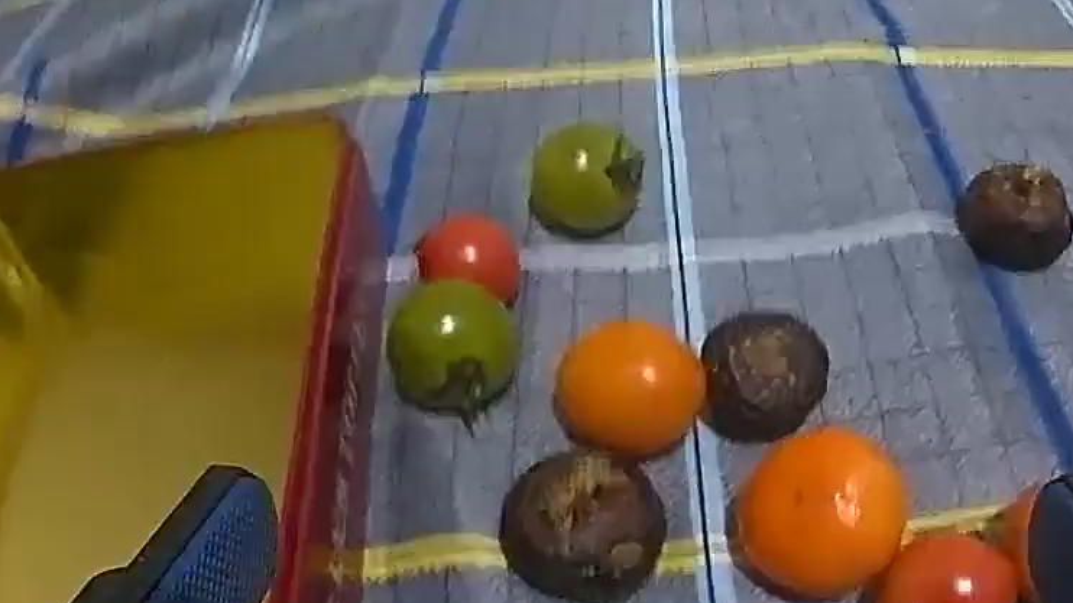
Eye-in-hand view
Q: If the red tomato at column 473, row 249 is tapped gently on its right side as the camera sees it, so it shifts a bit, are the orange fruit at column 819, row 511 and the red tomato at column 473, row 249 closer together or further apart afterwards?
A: Further apart
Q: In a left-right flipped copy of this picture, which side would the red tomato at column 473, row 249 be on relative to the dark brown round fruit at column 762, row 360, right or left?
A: Right
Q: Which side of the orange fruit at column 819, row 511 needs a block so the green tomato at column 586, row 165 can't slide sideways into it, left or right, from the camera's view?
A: Left
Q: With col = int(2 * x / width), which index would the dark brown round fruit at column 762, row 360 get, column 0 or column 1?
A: Column 1
